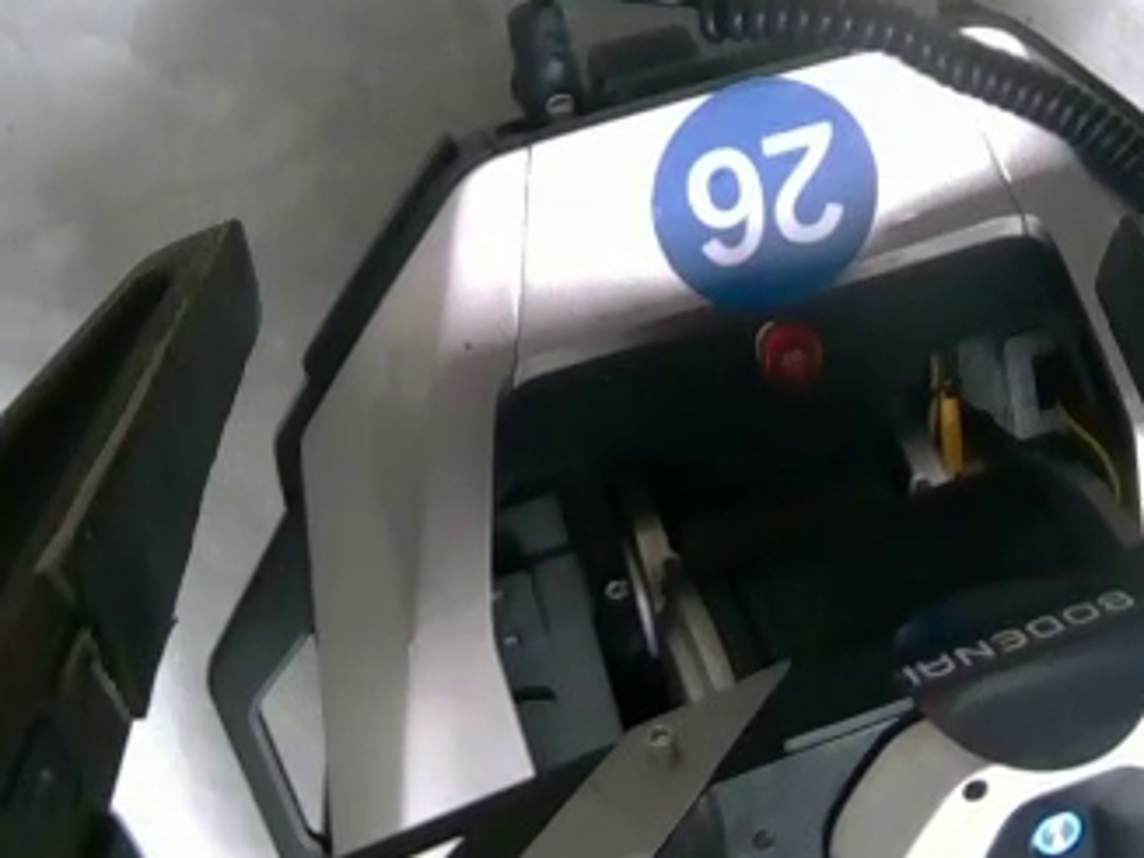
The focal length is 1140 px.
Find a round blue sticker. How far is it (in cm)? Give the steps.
Location: (764, 183)
Edge pixels: (683, 277), (846, 114)
Size in pixels = sqrt((846 - 683)^2 + (277 - 114)^2) = 231 px
Physical size ≈ 9.7 cm
Distance from the camera = focal length * physical size / size in pixels = 1140 * 9.7 / 231 = 47.9 cm
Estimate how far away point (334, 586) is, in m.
0.537
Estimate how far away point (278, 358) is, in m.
0.701
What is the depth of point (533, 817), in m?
0.321
